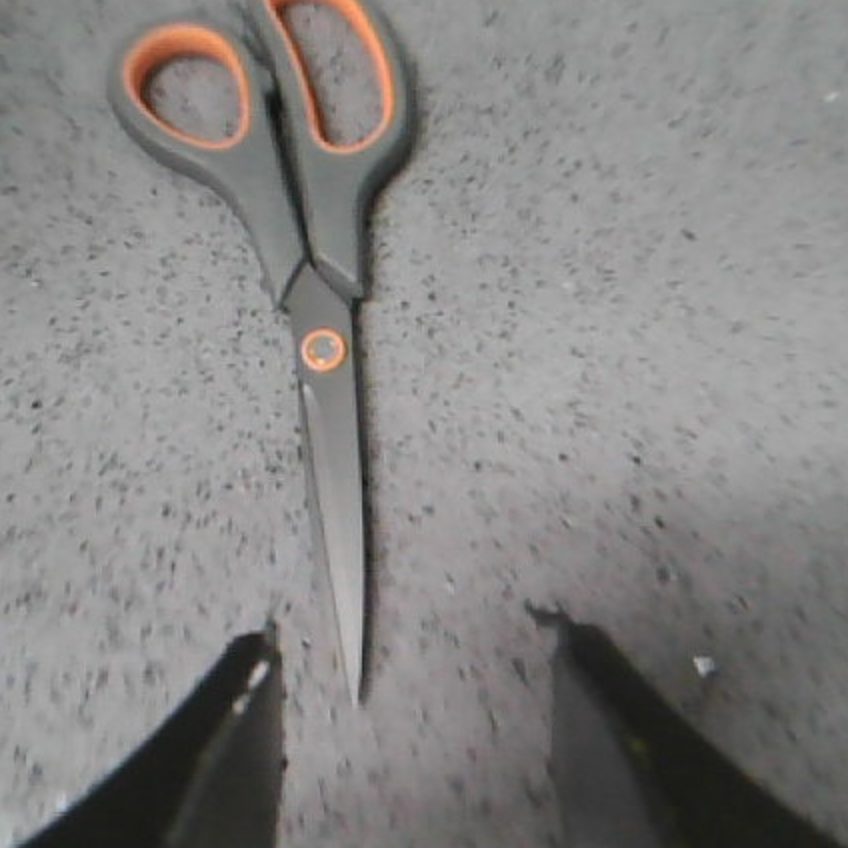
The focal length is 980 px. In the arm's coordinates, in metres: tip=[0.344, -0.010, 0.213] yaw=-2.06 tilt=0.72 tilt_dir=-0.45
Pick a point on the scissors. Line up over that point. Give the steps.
Scissors: at (299, 189)
Going straight down, the gripper lands at: (442, 747)
Offset right in the picture ≈ -0.033 m
Offset up in the picture ≈ 0.142 m
Picture right, in the arm's axes = (cos(yaw), sin(yaw)) = (cos(-2.06), sin(-2.06)) = (-0.470, -0.883)
Picture up, in the arm's axes = (-sin(yaw), cos(yaw)) = (0.883, -0.470)
Move = offset right × picture right + offset up × picture up = -0.033 × (-0.470, -0.883) + 0.142 × (0.883, -0.470) = (0.141, -0.038) m
Target = tip + move = (0.344, -0.010) + (0.141, -0.038) = (0.485, -0.048) m
Length of the move = √(0.141² + (-0.038)²) = 0.146 m
Lined up already (within 0.02 m)? 0.146 ≥ 0.02, so no
